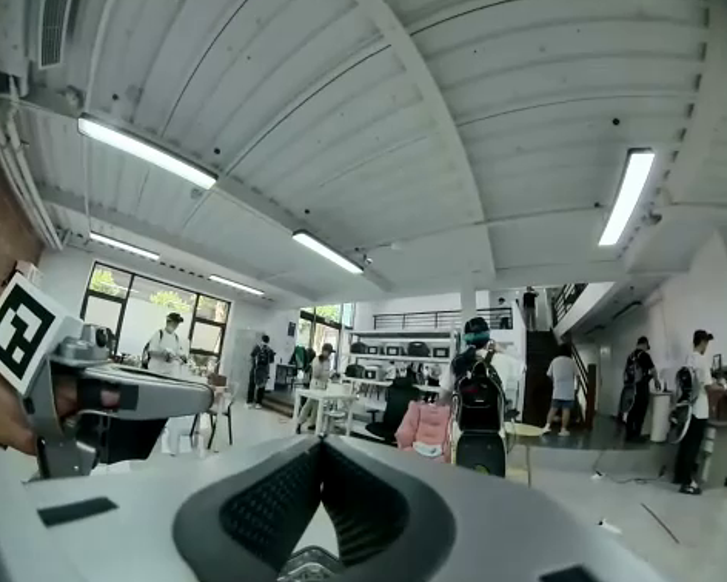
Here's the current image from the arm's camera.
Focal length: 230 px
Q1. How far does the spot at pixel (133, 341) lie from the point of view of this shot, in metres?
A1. Somewhere near 3.485m.

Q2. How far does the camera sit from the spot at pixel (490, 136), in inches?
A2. Close to 60.8in.

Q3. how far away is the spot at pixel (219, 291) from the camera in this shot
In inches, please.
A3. I'd estimate 196.5in.

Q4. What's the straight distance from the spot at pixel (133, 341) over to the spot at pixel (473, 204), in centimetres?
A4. My estimate is 631.1cm.

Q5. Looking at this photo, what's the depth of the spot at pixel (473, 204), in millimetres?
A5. About 2052mm from the camera.

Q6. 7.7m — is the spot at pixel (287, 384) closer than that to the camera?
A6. yes

